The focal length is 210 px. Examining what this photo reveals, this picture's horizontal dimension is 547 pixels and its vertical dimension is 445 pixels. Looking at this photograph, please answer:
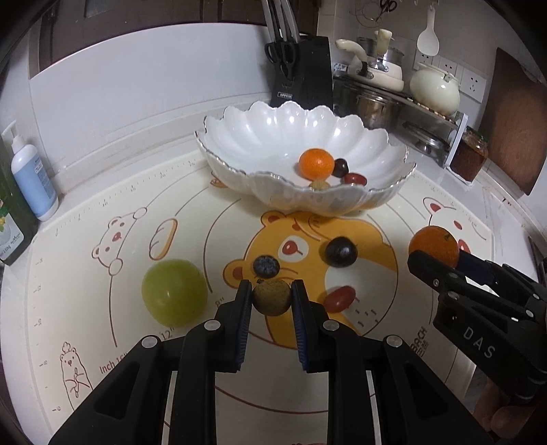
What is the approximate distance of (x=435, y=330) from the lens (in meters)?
0.14

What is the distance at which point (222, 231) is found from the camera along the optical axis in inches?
8.18

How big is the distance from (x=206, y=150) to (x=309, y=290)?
15.2 cm

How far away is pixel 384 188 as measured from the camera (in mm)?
165

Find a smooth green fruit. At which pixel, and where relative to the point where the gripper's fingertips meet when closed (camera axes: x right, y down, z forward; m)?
[174,296], offset (-0.059, 0.005, -0.014)

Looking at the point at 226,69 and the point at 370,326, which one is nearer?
the point at 370,326

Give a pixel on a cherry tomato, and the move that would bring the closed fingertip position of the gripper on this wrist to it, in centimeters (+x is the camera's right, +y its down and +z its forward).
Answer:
[339, 299], offset (5.3, 1.6, 1.9)

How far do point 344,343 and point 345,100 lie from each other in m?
0.63

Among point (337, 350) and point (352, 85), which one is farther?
point (352, 85)

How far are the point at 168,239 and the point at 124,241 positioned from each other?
56mm

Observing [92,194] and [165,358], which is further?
[92,194]

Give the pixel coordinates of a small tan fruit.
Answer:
(320,185)

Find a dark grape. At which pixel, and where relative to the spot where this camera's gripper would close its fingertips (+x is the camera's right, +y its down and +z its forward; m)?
(340, 252), offset (0.060, -0.018, 0.044)

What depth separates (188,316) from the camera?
0.396 ft

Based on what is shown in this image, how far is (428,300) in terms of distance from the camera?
0.16m

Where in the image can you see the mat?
[103,308]

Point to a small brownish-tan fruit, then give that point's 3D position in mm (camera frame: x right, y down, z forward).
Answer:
[272, 297], at (1, 35, 110)

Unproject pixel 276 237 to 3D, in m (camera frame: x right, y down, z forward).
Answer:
(0.006, 0.005, 0.206)

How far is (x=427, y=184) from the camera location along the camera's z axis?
12.61 inches

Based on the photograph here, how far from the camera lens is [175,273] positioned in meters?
0.12

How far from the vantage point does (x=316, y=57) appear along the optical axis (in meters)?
0.33

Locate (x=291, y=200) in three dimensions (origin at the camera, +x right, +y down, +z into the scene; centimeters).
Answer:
(1.7, -2.7, 17.2)

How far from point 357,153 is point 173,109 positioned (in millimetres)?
358
